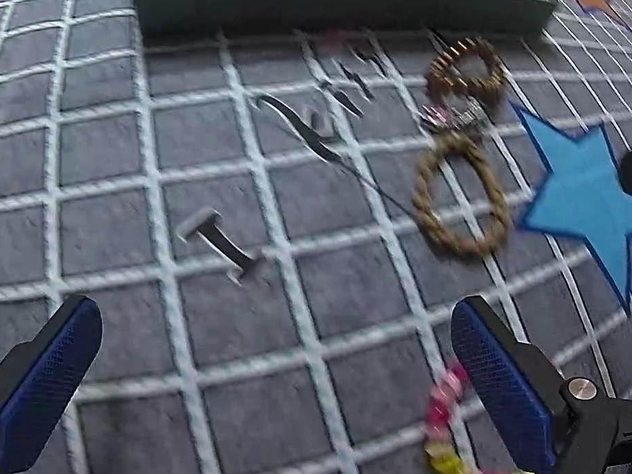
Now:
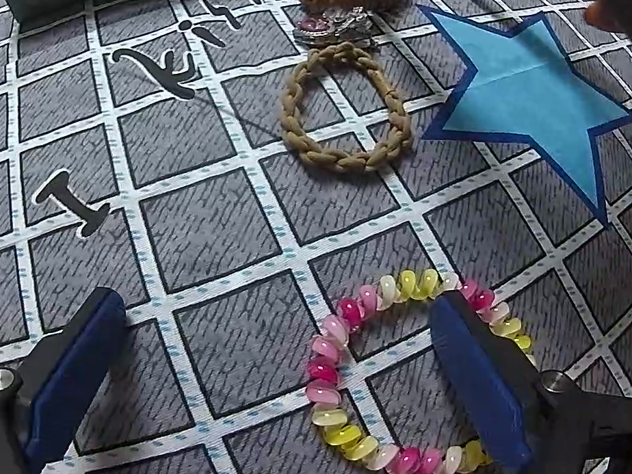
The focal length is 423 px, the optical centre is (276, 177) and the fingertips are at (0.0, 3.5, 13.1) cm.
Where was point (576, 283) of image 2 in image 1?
[603, 358]
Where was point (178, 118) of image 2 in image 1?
[324, 179]
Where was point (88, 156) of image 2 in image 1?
[238, 201]
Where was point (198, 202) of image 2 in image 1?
[344, 262]
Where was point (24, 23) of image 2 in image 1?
[149, 37]
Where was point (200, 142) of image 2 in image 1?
[344, 207]
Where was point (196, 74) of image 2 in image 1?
[339, 140]
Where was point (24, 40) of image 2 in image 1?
[150, 56]
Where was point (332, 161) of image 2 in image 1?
[453, 242]
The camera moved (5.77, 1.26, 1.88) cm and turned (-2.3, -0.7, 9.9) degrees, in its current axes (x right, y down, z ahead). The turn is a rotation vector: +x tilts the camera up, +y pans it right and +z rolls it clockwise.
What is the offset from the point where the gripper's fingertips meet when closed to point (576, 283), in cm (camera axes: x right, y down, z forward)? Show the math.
Match in image 1: (603, 358)
Lens distortion: too large to triangulate
Depth by eye ≈ 12.2 cm
Right of the camera ≈ 10.9 cm
Down from the camera ≈ 3.8 cm
Offset = (right, down, depth) − fingertips = (10.9, 3.8, 12.2) − (0.0, 3.5, 13.1) = (10.9, 0.3, -0.9) cm
Would the fingertips close on that exact spot? no
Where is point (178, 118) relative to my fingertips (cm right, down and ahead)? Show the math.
Match in image 1: (324, 179)
Lens distortion: small
With the camera's turn undone = (324, 179) rotated by (2.3, 0.7, -9.9) degrees = (327, 153)
Parallax in x = 327 − 178 = 149 px
Pixels from centre = 327 − 276 = 51 px
Depth = (focal length × move right − pixels from centre × move ahead) ÷ parallax = (423 × 5.77 − 51 × 1.88) ÷ 149 = (2440.71 − 95.88) ÷ 149 = 2344.83 ÷ 149 = 15.7 cm
Right of the camera = (x − centre x) × depth ÷ focal length = (178 − 276) × 15.7 ÷ 423 = -3.6 cm
Down from the camera = (y − centre y) × depth ÷ focal length = (118 − 177) × 15.7 ÷ 423 = -2.2 cm
Offset = (right, down, depth) − fingertips = (-3.6, -2.2, 15.7) − (0.0, 3.5, 13.1) = (-3.6, -5.7, 2.6) cm
Would the fingertips close on that exact spot? no
